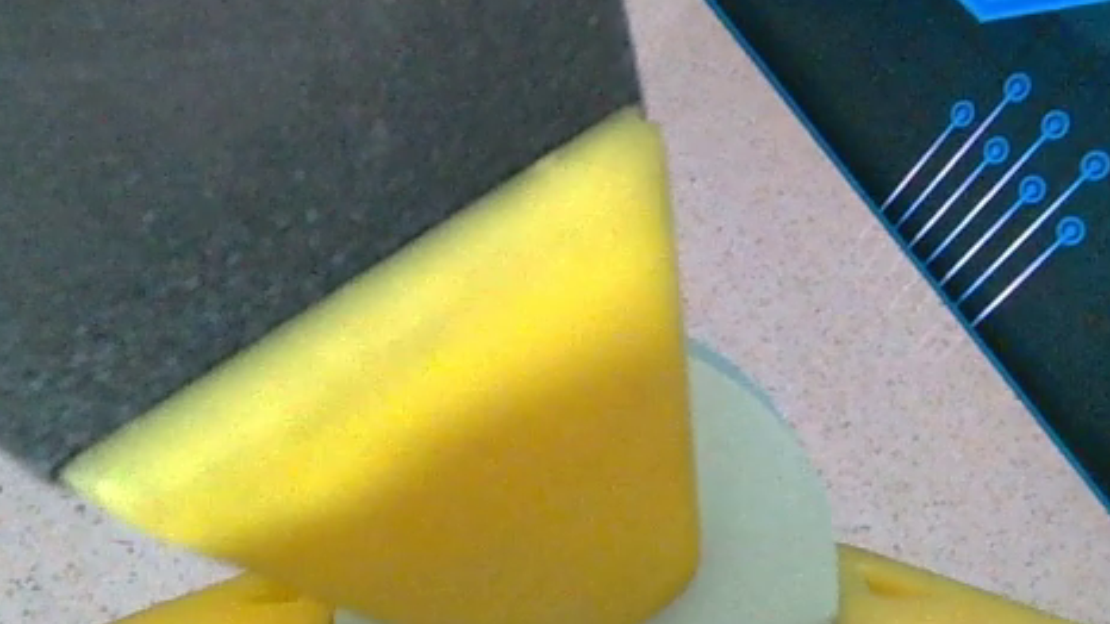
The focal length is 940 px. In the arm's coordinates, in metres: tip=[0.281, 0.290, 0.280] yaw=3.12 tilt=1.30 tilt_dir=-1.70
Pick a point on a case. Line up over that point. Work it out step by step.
Case: pixel (756, 620)
Going straight down, the gripper lands at: (581, 594)
Gap right in the image ≈ 0.008 m
Gap up in the image ≈ -0.010 m
Image right, in the arm's axes = (cos(yaw), sin(yaw)) = (cos(3.12), sin(3.12)) = (-1.000, 0.022)
Image up, in the arm's axes = (-sin(yaw), cos(yaw)) = (-0.022, -1.000)
Move = gap right × image right + gap up × image up = 0.008 × (-1.000, 0.022) + (-0.010) × (-0.022, -1.000) = (-0.008, 0.010) m
New position = tip + move = (0.281, 0.290) + (-0.008, 0.010) = (0.273, 0.300) m
Distance to move = √((-0.008)² + 0.010²) = 0.013 m
Lined up already (within 0.02 m)? 0.013 < 0.02, so yes
